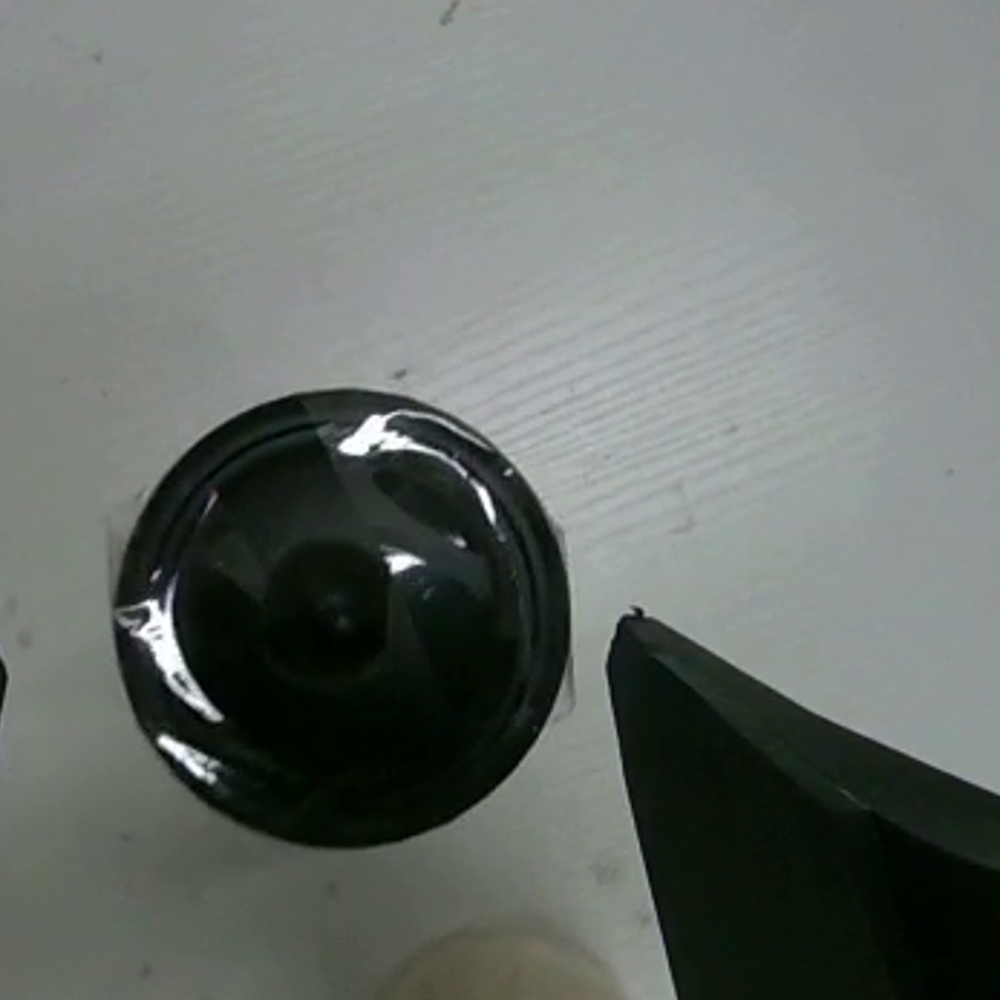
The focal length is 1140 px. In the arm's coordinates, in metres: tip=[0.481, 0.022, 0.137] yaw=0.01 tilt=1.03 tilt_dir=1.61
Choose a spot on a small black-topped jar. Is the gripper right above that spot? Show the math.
Small black-topped jar: at (344, 597)
Where the gripper would land: (301, 652)
Error right in the image ≈ 0.006 m
Error up in the image ≈ 0.007 m
Image right, in the arm's axes = (cos(yaw), sin(yaw)) = (cos(0.01), sin(0.01)) = (1.000, 0.010)
Image up, in the arm's axes = (-sin(yaw), cos(yaw)) = (-0.010, 1.000)
Move = error right · image right + error up · image up = 0.006 · (1.000, 0.010) + 0.007 · (-0.010, 1.000) = (0.006, 0.007) m
New position = tip + move = (0.481, 0.022) + (0.006, 0.007) = (0.487, 0.029) m
Distance to move = √(0.006² + 0.007²) = 0.009 m
Lined up (within 0.02 m)? 0.009 < 0.02, so yes
